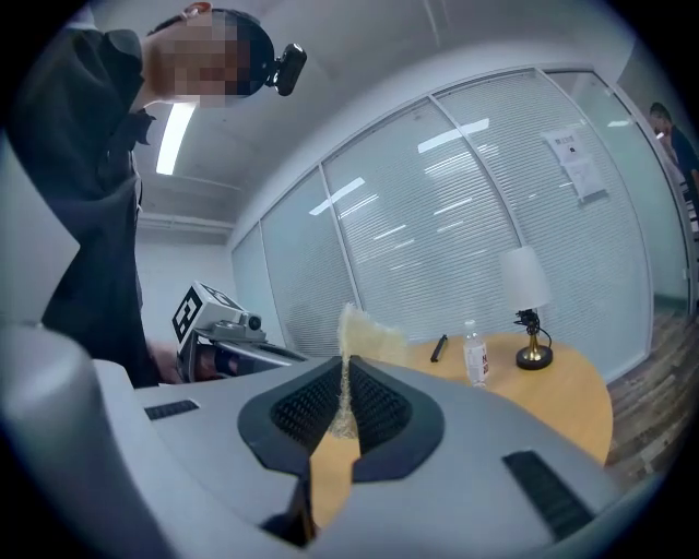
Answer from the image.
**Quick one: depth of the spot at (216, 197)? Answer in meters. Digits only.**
2.14

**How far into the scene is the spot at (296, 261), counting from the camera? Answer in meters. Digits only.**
1.56

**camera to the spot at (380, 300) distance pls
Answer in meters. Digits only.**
1.13

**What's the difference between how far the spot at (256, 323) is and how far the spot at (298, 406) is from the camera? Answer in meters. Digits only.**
0.13

